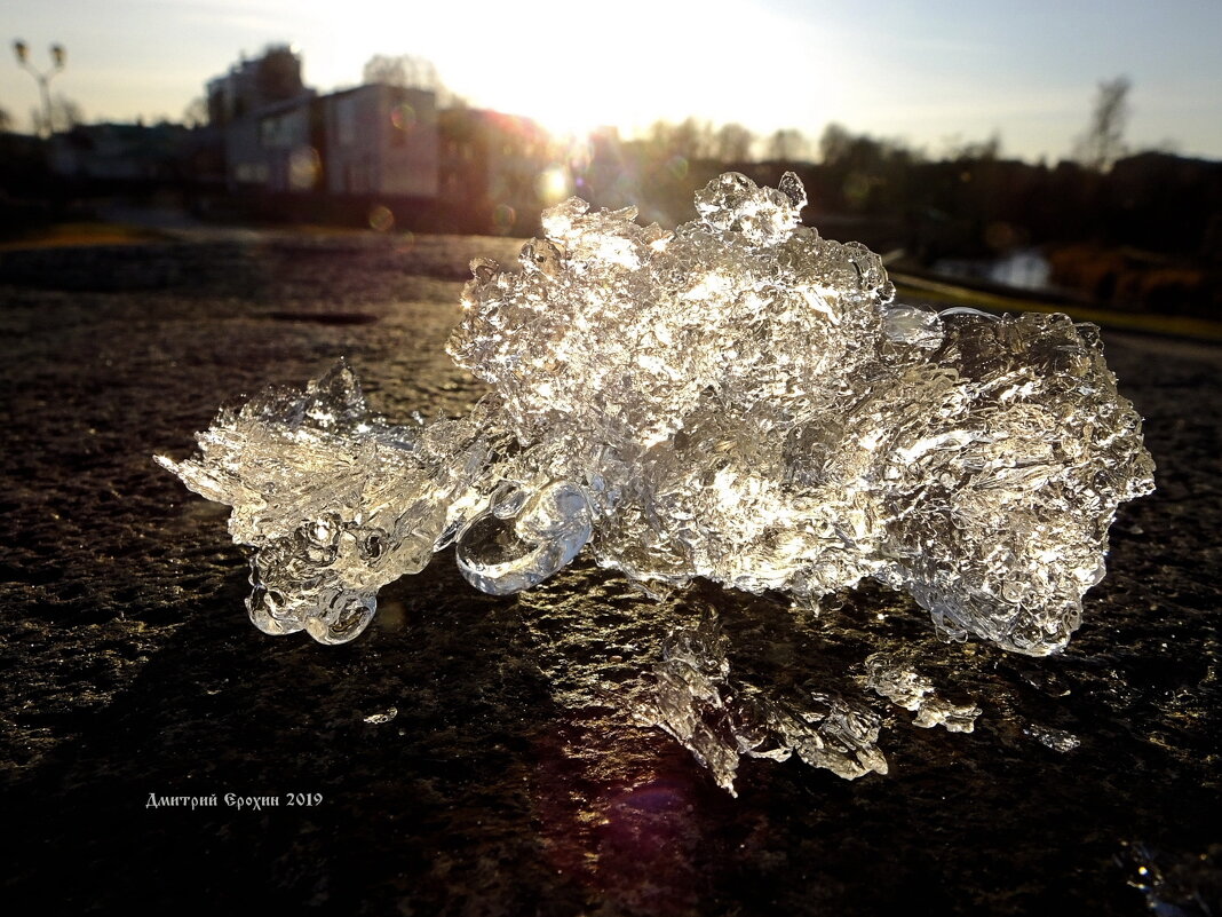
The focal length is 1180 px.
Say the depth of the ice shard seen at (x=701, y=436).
12.1 centimetres.

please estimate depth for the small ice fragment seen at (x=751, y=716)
10.4 centimetres.

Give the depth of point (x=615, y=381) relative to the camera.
12.1 centimetres.

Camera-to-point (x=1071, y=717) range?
10.6 centimetres.

